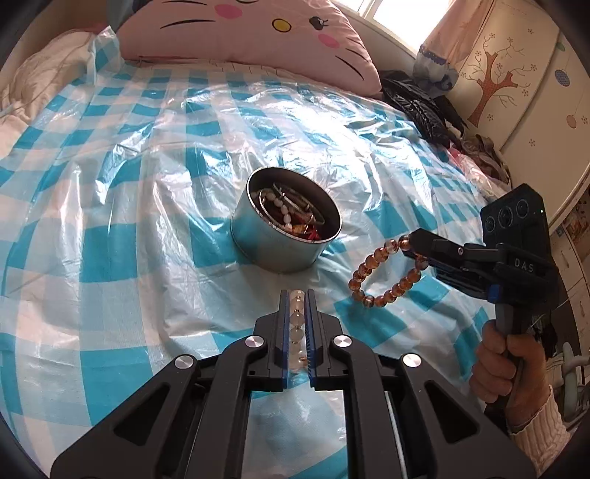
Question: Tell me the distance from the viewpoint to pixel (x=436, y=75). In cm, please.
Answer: Approx. 91.5 cm

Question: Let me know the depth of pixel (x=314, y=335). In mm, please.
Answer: Approx. 88 mm

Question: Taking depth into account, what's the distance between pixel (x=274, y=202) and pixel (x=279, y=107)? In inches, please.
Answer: Approx. 14.3 in

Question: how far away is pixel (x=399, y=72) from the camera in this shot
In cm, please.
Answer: Approx. 90.6 cm

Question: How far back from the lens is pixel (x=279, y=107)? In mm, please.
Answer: Approx. 473 mm

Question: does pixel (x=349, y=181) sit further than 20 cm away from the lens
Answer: Yep

